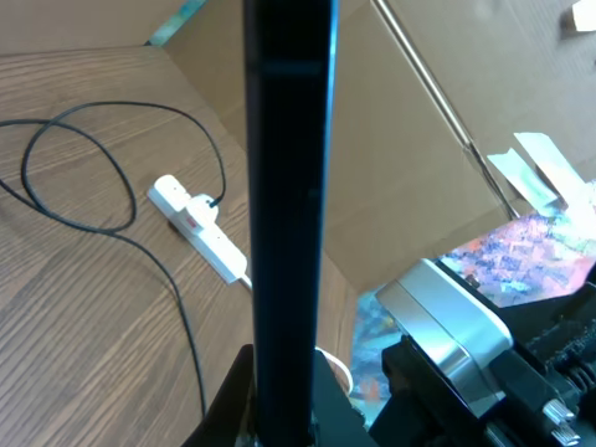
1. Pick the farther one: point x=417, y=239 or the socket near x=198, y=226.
point x=417, y=239
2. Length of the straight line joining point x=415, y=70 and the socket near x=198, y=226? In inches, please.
23
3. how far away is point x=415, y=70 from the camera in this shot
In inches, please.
34
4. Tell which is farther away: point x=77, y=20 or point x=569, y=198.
point x=569, y=198
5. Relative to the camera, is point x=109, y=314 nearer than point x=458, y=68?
Yes
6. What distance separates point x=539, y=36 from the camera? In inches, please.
32
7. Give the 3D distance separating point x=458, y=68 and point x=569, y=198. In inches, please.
15
